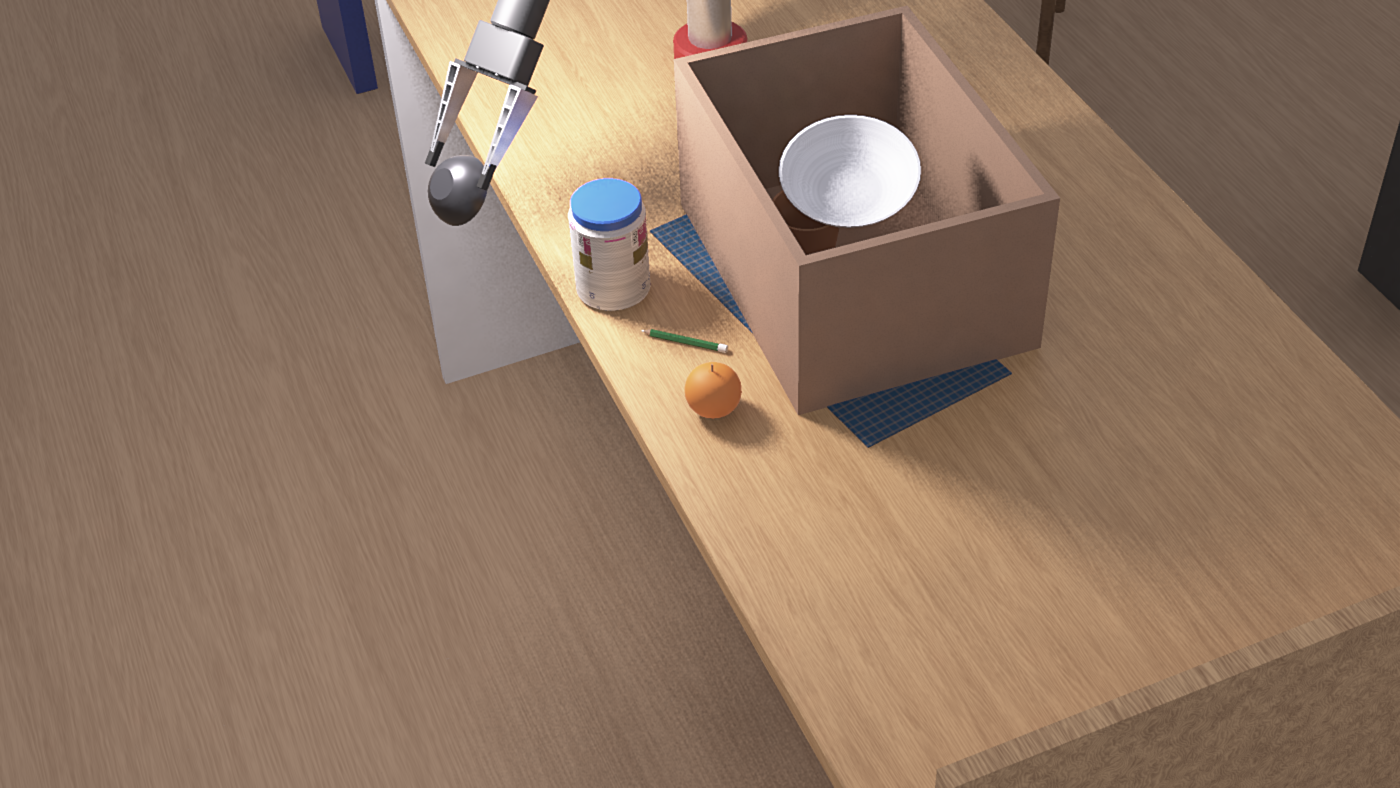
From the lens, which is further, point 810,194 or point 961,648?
point 810,194

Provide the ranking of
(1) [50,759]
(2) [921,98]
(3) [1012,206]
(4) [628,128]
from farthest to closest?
1. (1) [50,759]
2. (4) [628,128]
3. (2) [921,98]
4. (3) [1012,206]

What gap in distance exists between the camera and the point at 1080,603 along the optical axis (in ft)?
6.202

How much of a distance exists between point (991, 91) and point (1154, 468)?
70.2 cm

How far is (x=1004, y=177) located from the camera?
2.098 m

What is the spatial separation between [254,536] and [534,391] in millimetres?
550

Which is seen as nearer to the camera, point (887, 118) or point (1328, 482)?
point (1328, 482)

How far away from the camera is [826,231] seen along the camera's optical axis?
7.195 ft

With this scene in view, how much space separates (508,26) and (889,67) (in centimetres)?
48.0

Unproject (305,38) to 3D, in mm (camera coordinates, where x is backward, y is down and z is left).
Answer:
(-4133, -784, 870)

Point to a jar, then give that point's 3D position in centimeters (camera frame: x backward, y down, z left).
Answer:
(609, 244), at (-214.7, -17.1, 10.4)

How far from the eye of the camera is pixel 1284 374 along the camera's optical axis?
211.4 cm

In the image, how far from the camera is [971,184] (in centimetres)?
219.5

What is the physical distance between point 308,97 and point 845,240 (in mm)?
2003

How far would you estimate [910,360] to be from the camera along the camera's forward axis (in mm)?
2095

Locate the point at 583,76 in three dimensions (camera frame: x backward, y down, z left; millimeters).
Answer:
(-2570, -435, 160)

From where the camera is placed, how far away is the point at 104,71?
4067 mm

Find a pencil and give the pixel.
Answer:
(686, 340)

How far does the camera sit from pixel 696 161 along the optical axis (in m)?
2.232
